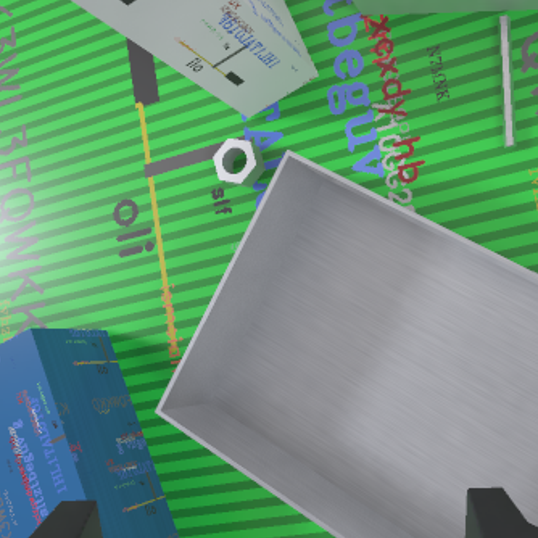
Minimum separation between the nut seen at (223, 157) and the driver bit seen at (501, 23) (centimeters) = 11
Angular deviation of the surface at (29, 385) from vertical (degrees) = 90
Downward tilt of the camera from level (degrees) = 65
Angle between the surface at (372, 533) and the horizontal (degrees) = 90
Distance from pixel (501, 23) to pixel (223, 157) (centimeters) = 13
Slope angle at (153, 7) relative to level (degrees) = 90
